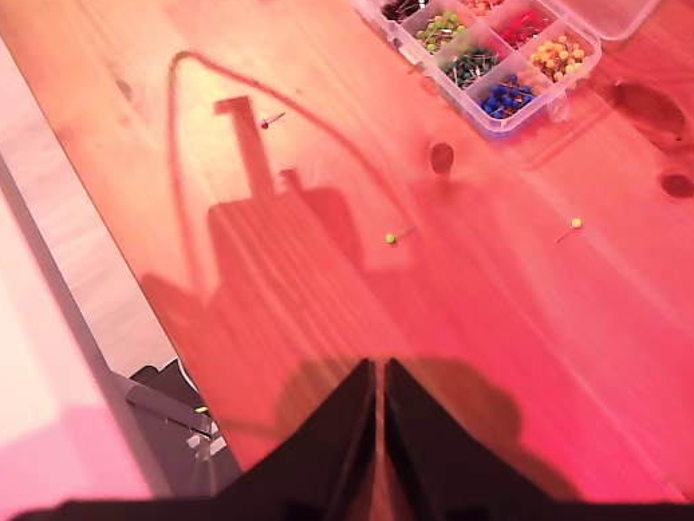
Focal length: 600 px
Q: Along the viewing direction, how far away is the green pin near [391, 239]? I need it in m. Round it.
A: 0.27
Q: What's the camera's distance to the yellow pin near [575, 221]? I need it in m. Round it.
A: 0.26
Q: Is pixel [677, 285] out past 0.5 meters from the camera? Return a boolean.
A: False
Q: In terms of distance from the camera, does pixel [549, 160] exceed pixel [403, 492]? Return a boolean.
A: True
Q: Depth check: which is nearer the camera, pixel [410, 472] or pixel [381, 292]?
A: pixel [410, 472]
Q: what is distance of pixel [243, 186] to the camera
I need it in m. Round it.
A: 0.30
